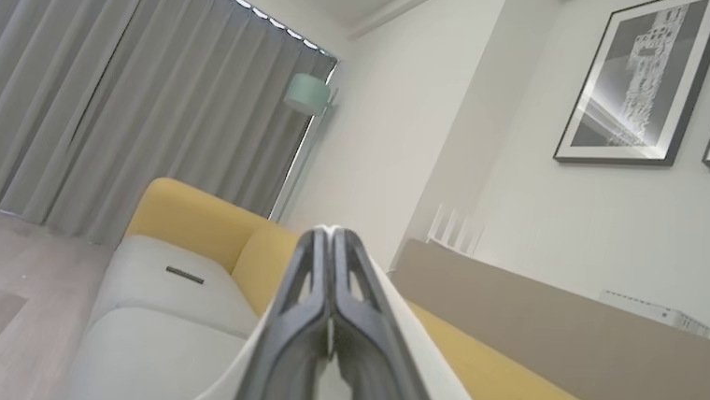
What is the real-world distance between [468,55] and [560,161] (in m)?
0.663

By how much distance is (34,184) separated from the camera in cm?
295.6

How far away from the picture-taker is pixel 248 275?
7.467 ft

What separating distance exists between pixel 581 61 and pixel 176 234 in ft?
7.102

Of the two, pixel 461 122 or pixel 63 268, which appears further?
pixel 63 268

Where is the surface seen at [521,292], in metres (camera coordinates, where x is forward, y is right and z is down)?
(1.285, 0.458, 0.257)

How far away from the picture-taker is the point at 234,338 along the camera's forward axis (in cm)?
135.6

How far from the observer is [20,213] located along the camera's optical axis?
2927 mm

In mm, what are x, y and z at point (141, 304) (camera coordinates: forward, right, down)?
(1303, -630, 308)

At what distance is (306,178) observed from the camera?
3.272 metres

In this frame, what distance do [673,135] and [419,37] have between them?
155.2cm

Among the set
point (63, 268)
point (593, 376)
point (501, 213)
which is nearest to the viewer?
point (593, 376)

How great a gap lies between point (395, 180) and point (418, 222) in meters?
0.299

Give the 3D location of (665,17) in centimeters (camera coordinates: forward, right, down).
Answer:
(156.3, 103.9, -61.3)

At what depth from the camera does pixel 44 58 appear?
292.6 cm

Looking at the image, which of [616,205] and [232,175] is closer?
[616,205]

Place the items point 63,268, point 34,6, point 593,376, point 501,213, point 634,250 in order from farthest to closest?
point 34,6
point 63,268
point 501,213
point 634,250
point 593,376

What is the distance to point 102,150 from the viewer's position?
3.130 meters

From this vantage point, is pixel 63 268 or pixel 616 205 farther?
pixel 63 268

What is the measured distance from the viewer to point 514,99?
2058 millimetres

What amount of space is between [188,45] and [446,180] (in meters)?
2.380

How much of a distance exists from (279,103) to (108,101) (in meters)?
1.259

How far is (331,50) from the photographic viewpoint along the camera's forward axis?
3784 mm
